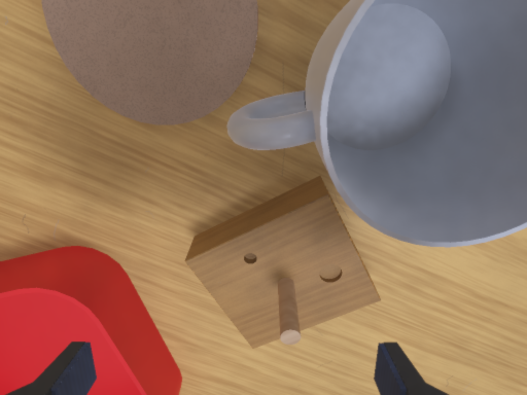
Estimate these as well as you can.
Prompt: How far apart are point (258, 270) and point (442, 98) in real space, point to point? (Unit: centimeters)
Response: 13.2

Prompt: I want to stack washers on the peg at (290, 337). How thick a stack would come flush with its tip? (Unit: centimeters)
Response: 3.8

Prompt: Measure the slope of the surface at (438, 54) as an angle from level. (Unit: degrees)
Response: 0

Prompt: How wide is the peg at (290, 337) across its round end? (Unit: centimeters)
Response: 1.0

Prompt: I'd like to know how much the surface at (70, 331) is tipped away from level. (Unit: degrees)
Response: 0

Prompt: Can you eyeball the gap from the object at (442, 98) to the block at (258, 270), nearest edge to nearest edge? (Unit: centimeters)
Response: 1.8

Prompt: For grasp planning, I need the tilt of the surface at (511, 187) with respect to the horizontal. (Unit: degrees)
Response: 89

